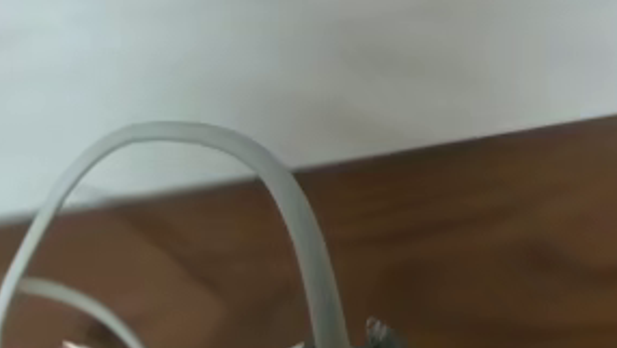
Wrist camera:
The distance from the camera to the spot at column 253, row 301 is 14 inches.
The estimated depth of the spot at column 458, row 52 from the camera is 13 inches.
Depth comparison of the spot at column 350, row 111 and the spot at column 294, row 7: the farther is the spot at column 350, row 111.
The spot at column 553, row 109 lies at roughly 15 inches from the camera.
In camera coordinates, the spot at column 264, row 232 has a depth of 15 inches.
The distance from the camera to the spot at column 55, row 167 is 14 inches.
